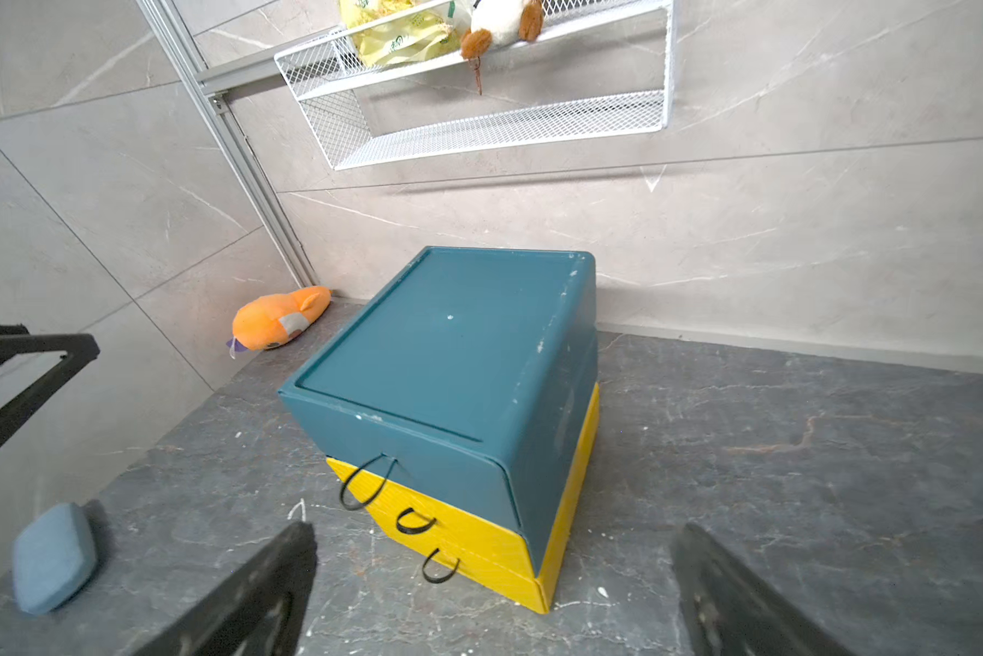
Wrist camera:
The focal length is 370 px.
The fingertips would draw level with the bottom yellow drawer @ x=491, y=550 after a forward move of 116 mm.
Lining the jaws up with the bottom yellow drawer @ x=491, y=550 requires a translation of 8 mm left and 175 mm down.
